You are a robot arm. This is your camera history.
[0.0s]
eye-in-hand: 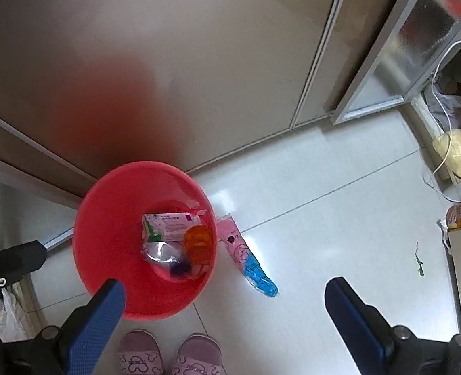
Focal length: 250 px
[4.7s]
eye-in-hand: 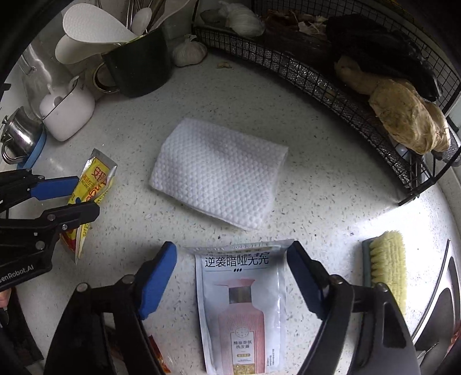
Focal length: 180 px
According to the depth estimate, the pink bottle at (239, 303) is 0.10m from the camera.
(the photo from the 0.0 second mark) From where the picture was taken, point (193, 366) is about 0.41m away.
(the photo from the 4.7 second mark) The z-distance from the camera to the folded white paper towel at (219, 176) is 0.13m.
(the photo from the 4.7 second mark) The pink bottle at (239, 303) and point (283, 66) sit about 0.23m from each other.
